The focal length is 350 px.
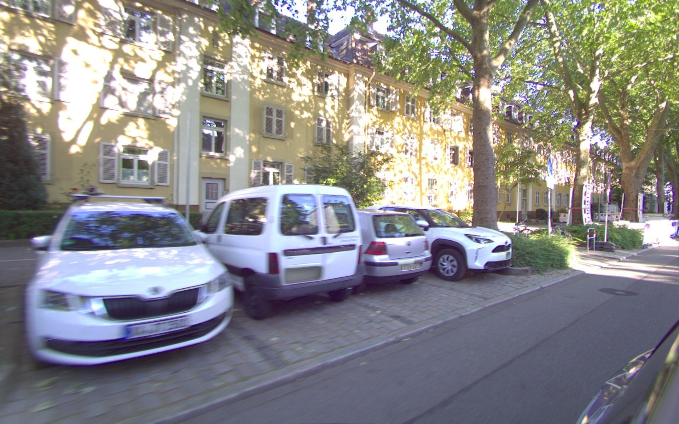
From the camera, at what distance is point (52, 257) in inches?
137

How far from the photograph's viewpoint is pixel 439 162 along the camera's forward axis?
28.5 m

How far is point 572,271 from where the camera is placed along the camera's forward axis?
8.67m

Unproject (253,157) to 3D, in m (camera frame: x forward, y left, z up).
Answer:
(18.53, 4.28, 2.56)

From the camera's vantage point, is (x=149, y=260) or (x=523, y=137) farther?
(x=523, y=137)

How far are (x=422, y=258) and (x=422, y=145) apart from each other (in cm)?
2216

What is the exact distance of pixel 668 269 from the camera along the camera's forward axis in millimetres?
9207

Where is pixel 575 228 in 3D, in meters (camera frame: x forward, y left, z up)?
(15.72, -10.76, -0.90)

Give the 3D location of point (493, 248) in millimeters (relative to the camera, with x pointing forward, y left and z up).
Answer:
(7091, -3196, -799)

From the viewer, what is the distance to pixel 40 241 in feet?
12.3

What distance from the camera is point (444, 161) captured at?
2887 cm

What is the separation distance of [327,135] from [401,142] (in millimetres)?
8937

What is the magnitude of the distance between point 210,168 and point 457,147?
21.6m

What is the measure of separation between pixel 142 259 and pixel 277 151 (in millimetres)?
16340

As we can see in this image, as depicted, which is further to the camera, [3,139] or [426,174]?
[426,174]

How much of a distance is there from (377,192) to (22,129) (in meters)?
15.7

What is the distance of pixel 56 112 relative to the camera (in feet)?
43.5

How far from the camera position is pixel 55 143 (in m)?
13.3

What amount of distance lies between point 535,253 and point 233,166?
13.8m

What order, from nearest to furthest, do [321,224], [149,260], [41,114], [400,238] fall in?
[149,260]
[321,224]
[400,238]
[41,114]

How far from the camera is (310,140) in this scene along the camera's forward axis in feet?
68.5

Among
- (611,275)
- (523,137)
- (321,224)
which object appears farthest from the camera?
(523,137)
